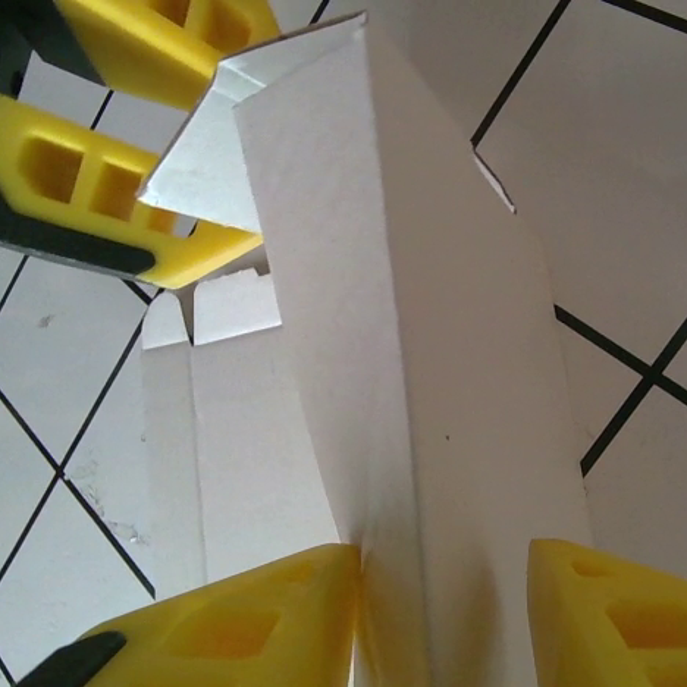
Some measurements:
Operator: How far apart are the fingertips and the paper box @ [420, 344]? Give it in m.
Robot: 0.037 m
